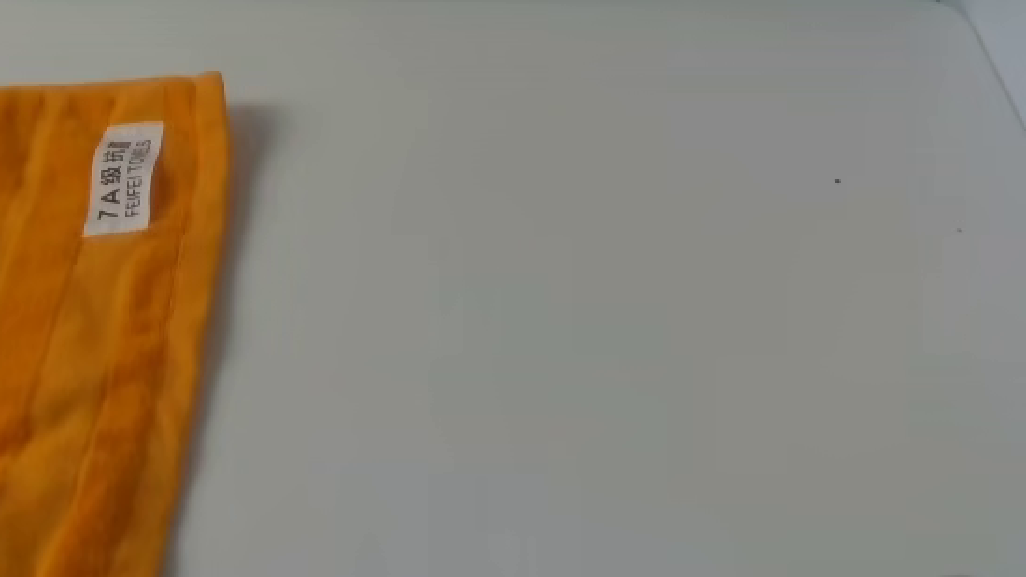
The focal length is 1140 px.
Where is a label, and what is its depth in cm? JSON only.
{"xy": [122, 178], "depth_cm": 51.1}
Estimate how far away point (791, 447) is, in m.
0.437
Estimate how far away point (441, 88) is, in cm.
56.8
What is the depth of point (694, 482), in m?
0.425
